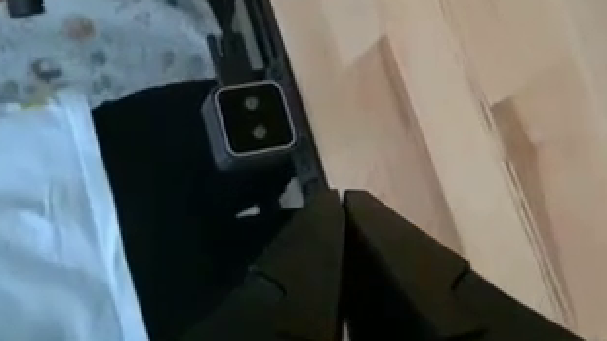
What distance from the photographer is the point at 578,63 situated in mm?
218

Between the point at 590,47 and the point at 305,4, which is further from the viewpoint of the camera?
the point at 305,4

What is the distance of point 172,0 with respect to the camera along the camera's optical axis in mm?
2260

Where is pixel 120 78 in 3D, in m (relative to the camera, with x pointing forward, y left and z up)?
(2.133, 0.628, 0.315)

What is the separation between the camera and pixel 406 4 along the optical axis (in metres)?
0.287

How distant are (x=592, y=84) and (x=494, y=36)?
0.046 meters

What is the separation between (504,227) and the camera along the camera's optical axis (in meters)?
0.263

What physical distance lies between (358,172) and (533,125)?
0.406 ft

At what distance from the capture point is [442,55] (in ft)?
0.900

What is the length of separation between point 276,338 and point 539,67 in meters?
0.200

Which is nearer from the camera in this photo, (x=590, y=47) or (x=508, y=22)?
(x=590, y=47)

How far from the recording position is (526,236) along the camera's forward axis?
0.254 m

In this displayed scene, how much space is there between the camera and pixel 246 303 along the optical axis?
6.8 centimetres

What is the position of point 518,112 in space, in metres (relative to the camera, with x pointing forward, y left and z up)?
(0.245, -0.082, 0.023)

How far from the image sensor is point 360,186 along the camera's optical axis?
13.73 inches

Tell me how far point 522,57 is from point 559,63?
17 millimetres

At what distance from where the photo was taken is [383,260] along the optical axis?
79 mm

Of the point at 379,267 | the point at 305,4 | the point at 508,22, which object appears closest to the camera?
the point at 379,267

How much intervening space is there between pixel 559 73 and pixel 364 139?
0.419ft

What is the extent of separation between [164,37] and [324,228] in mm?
2246

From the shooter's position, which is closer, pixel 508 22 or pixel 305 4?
pixel 508 22

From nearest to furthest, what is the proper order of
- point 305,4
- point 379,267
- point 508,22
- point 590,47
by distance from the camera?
point 379,267 → point 590,47 → point 508,22 → point 305,4

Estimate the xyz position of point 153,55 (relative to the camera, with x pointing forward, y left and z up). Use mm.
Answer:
(2192, 530, 407)
